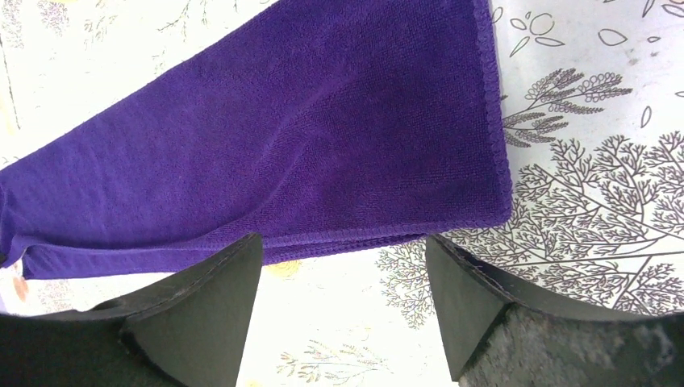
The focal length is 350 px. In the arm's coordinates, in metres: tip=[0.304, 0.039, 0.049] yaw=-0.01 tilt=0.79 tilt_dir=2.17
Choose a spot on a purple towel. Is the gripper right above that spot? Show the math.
Purple towel: at (314, 137)
Where the gripper would land: (382, 214)
Error right in the picture ≈ -0.040 m
Error up in the picture ≈ 0.039 m
Picture right, in the arm's axes = (cos(yaw), sin(yaw)) = (cos(-0.01), sin(-0.01)) = (1.000, -0.010)
Picture up, in the arm's axes = (-sin(yaw), cos(yaw)) = (0.010, 1.000)
Move = error right * picture right + error up * picture up = -0.040 * (1.000, -0.010) + 0.039 * (0.010, 1.000) = (-0.040, 0.039) m
Goal = tip + move = (0.304, 0.039) + (-0.040, 0.039) = (0.264, 0.078) m
Length of the move = sqrt((-0.040)^2 + 0.039^2) = 0.056 m
Lined up (within 0.02 m)? 0.056 >= 0.02, so no
